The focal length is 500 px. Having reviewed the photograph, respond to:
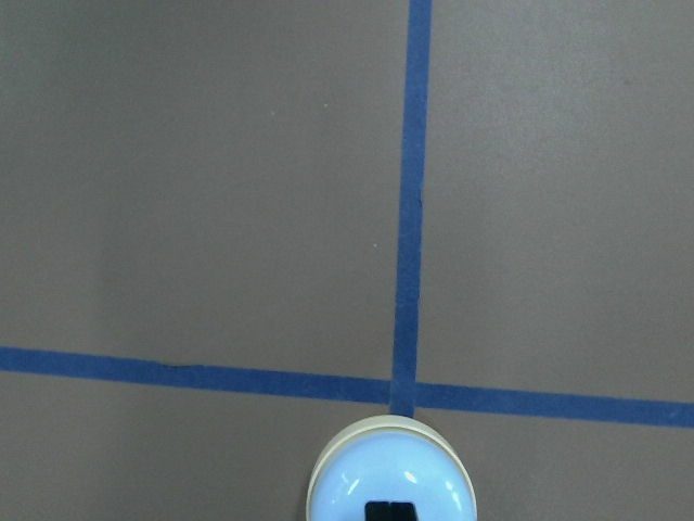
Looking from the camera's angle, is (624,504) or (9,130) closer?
(624,504)

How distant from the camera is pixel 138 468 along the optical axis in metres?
0.20

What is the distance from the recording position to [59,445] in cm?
20.6

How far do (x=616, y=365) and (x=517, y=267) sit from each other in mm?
55

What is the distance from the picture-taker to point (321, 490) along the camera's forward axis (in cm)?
17.1

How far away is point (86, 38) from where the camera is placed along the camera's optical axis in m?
0.22

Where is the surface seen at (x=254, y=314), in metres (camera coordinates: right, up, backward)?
(-0.039, -0.023, -0.209)

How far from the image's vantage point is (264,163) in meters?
0.21

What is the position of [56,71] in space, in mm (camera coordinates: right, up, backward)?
(-128, 83, -219)

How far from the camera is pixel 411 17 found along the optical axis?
0.21m

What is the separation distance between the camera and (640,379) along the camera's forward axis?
200 mm

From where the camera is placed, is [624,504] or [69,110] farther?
[69,110]

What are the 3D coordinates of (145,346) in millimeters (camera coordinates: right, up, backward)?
(-84, -37, -209)

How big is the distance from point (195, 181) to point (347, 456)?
0.415 feet

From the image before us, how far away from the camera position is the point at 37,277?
0.21m

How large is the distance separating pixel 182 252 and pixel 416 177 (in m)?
0.10

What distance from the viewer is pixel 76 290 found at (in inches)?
8.33

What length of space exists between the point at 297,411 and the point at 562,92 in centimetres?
17.3

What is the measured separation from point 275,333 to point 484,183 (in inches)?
4.20

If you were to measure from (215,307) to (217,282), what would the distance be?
0.01 meters
